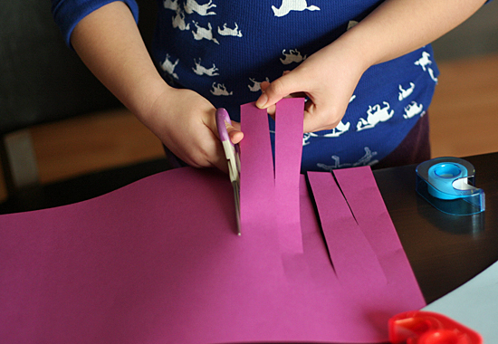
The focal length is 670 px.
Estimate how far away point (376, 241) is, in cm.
57.4
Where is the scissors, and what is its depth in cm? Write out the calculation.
Pixel: (230, 157)
Opposite edges: (222, 108), (240, 234)
Apparent span = sqrt((240 - 222)**2 + (234 - 108)**2) = 127 px
Physical span ~ 11.8 cm
Distance from the camera = focal length * physical span / apparent span = 670 * 11.8 / 127 = 62.3 cm
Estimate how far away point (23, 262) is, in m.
0.596
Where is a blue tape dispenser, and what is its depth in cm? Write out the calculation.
Pixel: (450, 186)
Opposite edges: (417, 166), (484, 208)
Apparent span = sqrt((484 - 417)**2 + (208 - 166)**2) = 79 px
Physical span ~ 7.3 cm
Distance from the camera = focal length * physical span / apparent span = 670 * 7.3 / 79 = 61.9 cm
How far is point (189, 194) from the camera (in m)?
0.646
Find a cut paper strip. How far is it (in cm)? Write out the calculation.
Pixel: (288, 172)
Opposite edges: (288, 252), (290, 98)
Apparent span = sqrt((290 - 288)**2 + (252 - 98)**2) = 154 px
Physical span ~ 14.0 cm
Distance from the camera = focal length * physical span / apparent span = 670 * 14.0 / 154 = 60.9 cm
